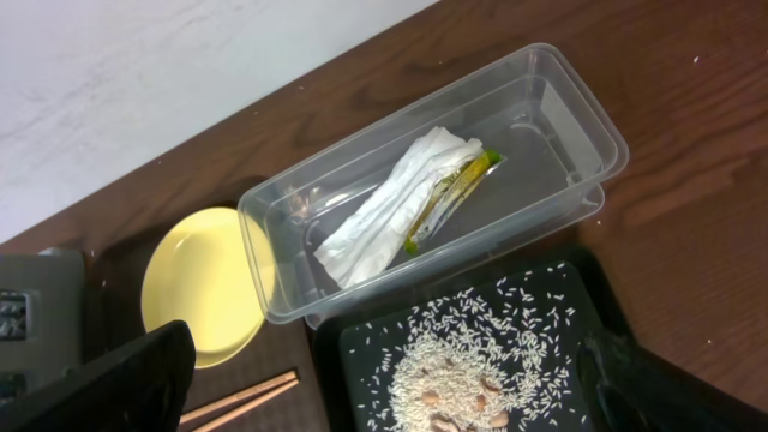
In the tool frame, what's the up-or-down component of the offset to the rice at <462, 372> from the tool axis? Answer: In end-effector coordinates, the vertical delta from the gripper's pointing axis to the rice at <462, 372> is 8.5 in down.
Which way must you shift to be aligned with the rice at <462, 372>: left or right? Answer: Relative to my fingers, the rice at <462, 372> is on my right.
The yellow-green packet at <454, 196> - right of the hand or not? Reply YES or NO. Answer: YES
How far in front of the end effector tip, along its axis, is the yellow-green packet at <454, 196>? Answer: Counting only the direction the gripper points, the yellow-green packet at <454, 196> is ahead of the jaw tips by 11.4 in.
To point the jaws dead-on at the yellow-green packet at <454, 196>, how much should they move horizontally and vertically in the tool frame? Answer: The in-plane displacement from the gripper axis to the yellow-green packet at <454, 196> amounts to 2.8 in right and 2.9 in down.
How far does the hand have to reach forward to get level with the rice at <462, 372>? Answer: The gripper's remaining advance to be level with the rice at <462, 372> is 7.8 in.
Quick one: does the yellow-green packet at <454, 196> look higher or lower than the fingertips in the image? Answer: In the image, the yellow-green packet at <454, 196> appears higher than the fingertips.
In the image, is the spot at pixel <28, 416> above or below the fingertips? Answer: The spot at pixel <28, 416> appears below the fingertips in the image.
